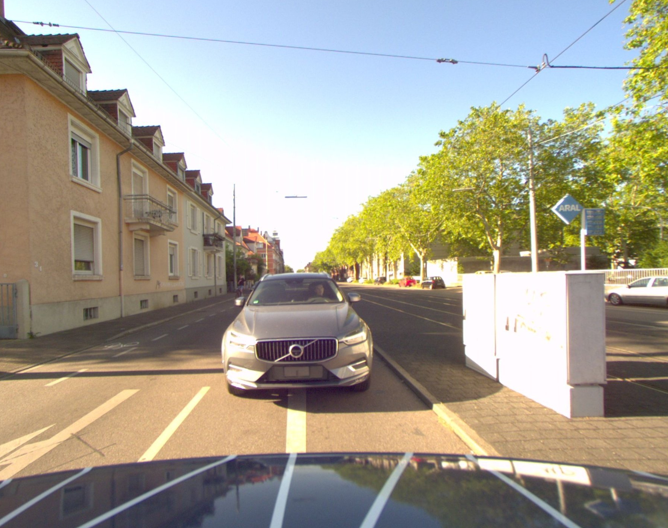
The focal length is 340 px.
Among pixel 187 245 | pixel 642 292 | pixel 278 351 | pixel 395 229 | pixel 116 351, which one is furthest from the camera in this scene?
pixel 395 229

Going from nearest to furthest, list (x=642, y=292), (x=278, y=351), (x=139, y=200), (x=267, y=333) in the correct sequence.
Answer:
(x=278, y=351) → (x=267, y=333) → (x=139, y=200) → (x=642, y=292)

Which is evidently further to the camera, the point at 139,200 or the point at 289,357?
the point at 139,200

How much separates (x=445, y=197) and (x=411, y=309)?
1545 centimetres

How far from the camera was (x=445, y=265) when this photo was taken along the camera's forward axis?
49.5 metres

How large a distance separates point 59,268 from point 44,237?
106 centimetres

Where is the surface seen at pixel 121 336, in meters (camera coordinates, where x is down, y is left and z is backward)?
(2.19, 6.46, -9.51)

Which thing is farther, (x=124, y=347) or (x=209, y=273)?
(x=209, y=273)

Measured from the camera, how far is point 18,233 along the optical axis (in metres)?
8.27

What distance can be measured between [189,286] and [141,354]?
49.7 feet

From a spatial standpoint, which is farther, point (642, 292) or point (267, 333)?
point (642, 292)

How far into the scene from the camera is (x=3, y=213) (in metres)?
8.22

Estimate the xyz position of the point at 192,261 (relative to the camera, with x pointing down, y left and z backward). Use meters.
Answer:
(-0.16, 9.93, -22.70)

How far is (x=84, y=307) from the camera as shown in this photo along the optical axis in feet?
34.6

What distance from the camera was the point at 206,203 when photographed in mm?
24929

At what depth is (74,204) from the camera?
1039cm

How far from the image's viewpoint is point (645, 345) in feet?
25.1

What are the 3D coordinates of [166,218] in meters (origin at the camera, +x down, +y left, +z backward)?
(-2.19, 8.24, -15.82)

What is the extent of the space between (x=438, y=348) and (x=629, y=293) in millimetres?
15054

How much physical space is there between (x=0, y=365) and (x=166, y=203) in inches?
531

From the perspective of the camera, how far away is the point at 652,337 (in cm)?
856

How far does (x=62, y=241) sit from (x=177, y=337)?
15.4 ft

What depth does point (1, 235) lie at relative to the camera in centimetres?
821
